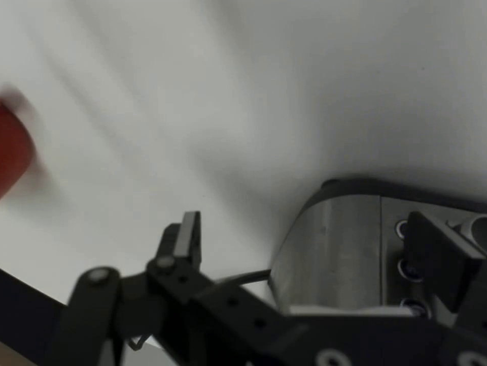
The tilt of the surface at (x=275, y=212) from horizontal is 0°.
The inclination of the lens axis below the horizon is 44°.
